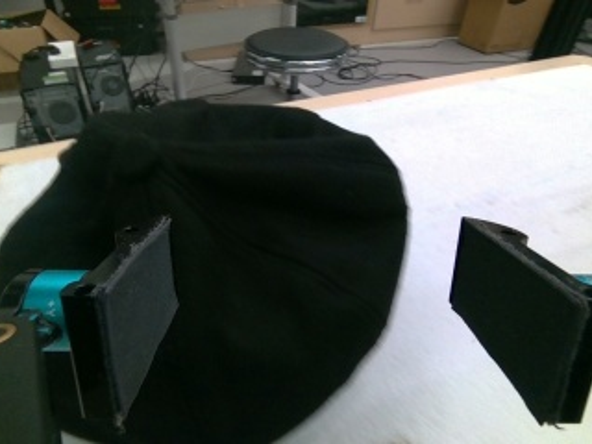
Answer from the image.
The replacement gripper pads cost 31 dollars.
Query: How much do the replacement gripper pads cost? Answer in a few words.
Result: 31 dollars
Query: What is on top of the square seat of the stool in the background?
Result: The stool's seat is round, not square.
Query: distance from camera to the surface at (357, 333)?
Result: 6.8 inches
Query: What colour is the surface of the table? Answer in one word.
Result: White
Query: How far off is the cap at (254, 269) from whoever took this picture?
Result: 6.6 inches
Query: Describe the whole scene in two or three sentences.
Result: A dark, soft fabric item that looks like a hat lies on a light-covered table between two flat gripper fingers. Behind the table are a round stool, cardboard boxes, some dark equipment and cables on the floor.
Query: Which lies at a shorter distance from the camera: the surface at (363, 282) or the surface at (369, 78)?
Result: the surface at (363, 282)
